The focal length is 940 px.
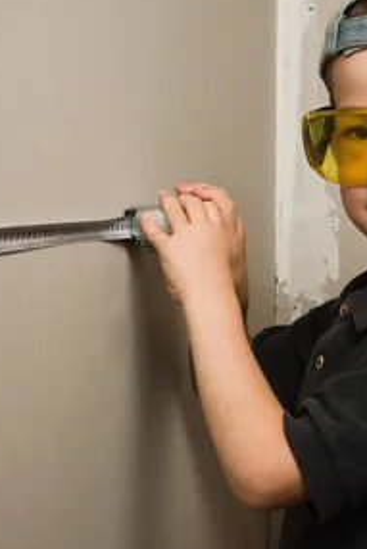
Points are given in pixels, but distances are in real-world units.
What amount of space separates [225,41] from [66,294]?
0.53 m

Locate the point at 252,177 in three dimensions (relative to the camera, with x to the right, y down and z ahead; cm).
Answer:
(10, -14, 135)

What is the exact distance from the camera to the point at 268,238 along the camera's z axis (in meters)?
1.44

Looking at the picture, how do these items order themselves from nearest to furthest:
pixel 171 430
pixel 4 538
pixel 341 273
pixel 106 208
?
pixel 4 538 → pixel 106 208 → pixel 171 430 → pixel 341 273

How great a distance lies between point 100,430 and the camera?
868 millimetres

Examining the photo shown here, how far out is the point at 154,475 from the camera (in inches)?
40.0

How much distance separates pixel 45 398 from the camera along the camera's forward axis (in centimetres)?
76

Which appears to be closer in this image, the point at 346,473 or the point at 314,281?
the point at 346,473

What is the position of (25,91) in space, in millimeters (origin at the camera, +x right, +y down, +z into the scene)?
(-116, -134, 706)

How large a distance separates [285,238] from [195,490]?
492mm

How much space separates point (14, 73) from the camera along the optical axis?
0.69 m

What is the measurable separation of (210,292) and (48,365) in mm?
176

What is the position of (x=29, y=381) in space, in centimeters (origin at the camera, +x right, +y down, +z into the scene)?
(-12, 8, 74)

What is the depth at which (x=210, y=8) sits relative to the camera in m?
1.13

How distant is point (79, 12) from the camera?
31.1 inches

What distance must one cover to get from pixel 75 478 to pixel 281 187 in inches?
30.7

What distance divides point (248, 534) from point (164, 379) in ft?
1.60

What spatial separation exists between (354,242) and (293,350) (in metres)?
0.38

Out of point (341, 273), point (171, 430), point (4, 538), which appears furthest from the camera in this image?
point (341, 273)

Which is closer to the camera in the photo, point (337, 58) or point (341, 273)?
point (337, 58)

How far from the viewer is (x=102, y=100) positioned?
0.84 metres

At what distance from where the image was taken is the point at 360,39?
0.86 meters

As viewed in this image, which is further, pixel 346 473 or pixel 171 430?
pixel 171 430
